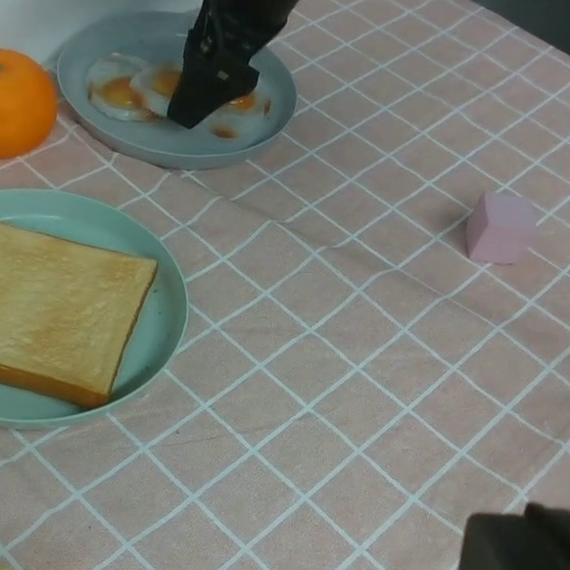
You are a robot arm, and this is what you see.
The pink cube at (500, 229) measures 5 centimeters across.
Weighing the toast at (30, 319) against the white fried egg at (109, 89) for camera distance, the nearer is the toast.
The estimated depth of the pink cube at (500, 229) from the camera is 64 centimeters.
